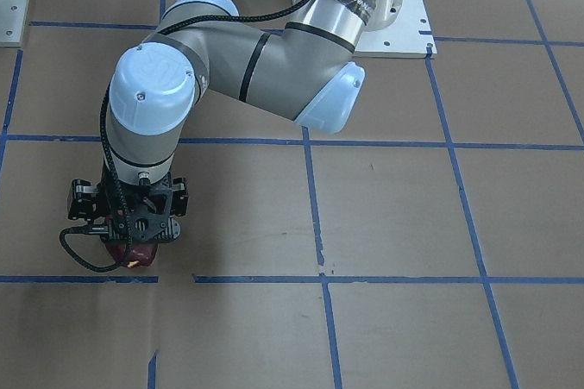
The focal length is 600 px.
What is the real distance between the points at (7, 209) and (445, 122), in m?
0.725
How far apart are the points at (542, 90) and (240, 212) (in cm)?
59.8
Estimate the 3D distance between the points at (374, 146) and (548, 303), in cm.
34.0
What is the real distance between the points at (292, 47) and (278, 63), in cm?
2.1
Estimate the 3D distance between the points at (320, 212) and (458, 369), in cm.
28.6
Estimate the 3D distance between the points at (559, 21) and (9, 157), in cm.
104.1
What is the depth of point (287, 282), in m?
0.859
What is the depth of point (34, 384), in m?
0.772
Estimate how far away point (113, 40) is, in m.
1.064
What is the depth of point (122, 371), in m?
0.787
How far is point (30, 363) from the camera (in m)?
0.789
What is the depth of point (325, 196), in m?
0.936
